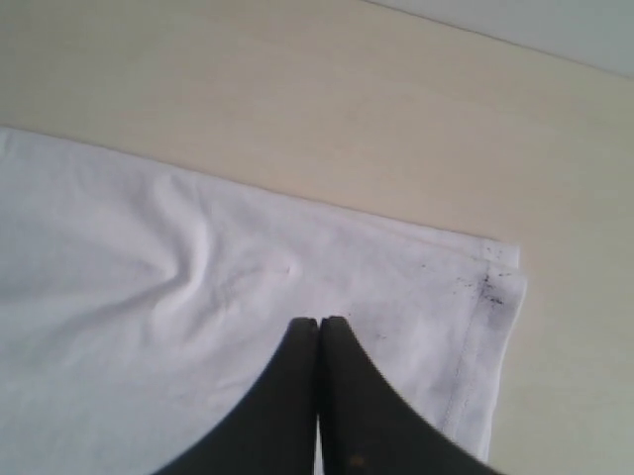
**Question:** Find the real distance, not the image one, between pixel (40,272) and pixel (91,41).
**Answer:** 15.0 centimetres

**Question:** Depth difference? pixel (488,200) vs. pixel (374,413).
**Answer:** 20.8 centimetres

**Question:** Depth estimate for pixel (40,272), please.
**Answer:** 26.9 centimetres

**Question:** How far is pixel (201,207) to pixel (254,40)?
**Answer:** 11.7 centimetres

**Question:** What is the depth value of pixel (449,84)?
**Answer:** 30.6 centimetres

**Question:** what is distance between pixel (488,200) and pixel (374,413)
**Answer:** 23.0 centimetres

